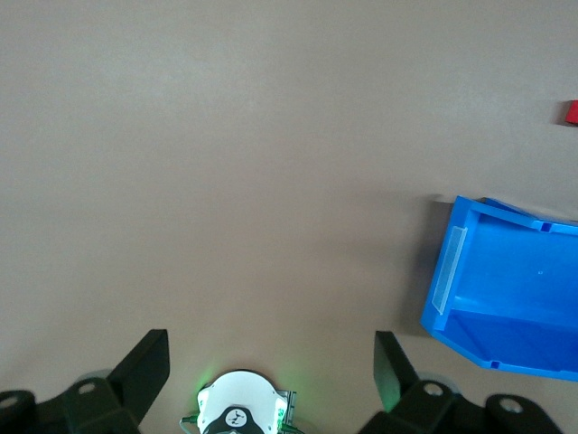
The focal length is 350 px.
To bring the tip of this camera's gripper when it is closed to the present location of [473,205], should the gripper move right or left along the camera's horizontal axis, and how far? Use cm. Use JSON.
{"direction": "right", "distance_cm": 29.4}

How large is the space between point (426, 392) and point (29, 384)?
922 millimetres

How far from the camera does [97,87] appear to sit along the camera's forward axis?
1.903ft

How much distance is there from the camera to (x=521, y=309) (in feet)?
2.163

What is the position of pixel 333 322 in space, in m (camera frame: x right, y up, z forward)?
(0.082, -0.197, 0.681)

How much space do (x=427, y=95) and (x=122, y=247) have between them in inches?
23.69

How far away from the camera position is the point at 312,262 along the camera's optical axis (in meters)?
0.649

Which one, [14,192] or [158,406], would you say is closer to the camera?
[14,192]

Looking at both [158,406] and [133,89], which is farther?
[158,406]

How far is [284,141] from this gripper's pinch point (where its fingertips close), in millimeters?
473

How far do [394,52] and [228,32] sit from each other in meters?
0.266

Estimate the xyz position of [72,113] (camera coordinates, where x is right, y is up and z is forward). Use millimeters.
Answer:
(-374, 183, 592)

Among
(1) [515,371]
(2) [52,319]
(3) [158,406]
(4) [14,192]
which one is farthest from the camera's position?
(3) [158,406]

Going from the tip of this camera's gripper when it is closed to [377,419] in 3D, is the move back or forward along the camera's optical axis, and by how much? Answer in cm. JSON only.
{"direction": "back", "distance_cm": 7.9}

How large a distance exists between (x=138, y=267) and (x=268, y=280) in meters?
0.248

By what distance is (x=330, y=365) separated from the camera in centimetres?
70.7

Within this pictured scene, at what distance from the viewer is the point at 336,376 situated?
2.338 feet

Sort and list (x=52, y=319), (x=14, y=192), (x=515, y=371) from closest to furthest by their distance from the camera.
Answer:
(x=515, y=371) < (x=14, y=192) < (x=52, y=319)

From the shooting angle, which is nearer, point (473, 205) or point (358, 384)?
point (473, 205)

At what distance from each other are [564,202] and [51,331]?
1.003m

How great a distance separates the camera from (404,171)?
0.602 meters

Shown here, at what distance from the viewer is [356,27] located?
0.546m

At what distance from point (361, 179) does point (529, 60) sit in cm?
32.0

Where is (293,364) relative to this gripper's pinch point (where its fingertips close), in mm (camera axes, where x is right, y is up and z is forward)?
(13, -229, 544)

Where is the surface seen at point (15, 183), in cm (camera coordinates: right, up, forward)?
(-49.8, 6.8, 62.6)

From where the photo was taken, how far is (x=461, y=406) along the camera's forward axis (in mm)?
103

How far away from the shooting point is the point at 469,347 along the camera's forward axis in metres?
0.563
